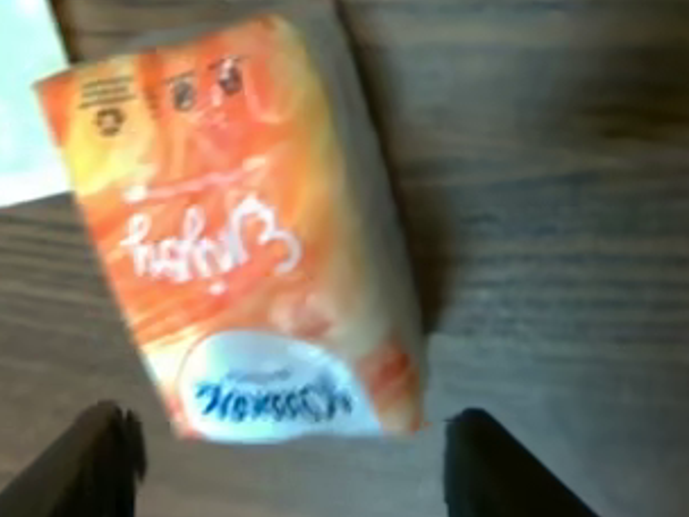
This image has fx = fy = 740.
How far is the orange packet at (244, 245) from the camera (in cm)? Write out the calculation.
Physical size ≈ 6.7 cm
Endpoints: (186, 42), (299, 437)
Size in the image = sqrt((299 - 186)^2 + (437 - 42)^2) = 411 px
Distance = focal length * physical size / size in the image = 740 * 6.7 / 411 = 12.1 cm
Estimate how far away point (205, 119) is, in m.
0.111
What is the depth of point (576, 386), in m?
0.140
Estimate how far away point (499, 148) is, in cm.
13.0
